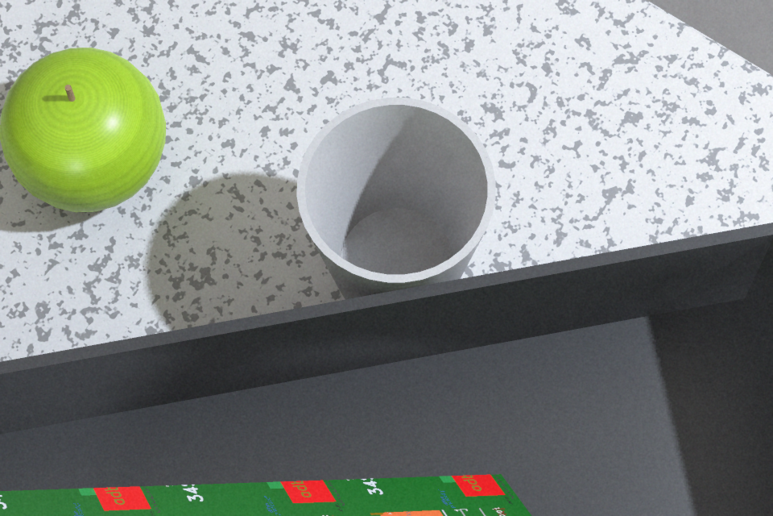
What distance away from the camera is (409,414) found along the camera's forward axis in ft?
2.667

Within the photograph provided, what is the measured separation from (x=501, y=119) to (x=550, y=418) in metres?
0.128

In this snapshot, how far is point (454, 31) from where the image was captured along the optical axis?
87.2 cm

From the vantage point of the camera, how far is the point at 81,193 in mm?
806

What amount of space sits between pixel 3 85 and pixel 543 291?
248mm

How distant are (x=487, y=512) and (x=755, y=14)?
1040 millimetres

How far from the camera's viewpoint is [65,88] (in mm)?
788

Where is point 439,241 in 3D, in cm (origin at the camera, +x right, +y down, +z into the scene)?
(2.1, -0.7, 83.6)

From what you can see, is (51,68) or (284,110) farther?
(284,110)

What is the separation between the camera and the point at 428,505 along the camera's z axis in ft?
2.407

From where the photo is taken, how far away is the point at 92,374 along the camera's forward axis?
764mm

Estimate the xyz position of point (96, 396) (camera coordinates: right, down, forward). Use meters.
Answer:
(-0.109, 0.052, 0.789)

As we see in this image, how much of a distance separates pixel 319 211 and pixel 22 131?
0.118 meters

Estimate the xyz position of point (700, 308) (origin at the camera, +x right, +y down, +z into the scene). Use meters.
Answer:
(0.123, 0.020, 0.827)

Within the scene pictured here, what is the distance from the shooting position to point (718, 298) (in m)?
0.822

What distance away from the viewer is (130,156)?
80.4 cm

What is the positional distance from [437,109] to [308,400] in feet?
0.419

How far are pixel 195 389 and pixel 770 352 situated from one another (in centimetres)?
22.0

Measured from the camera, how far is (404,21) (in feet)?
2.866
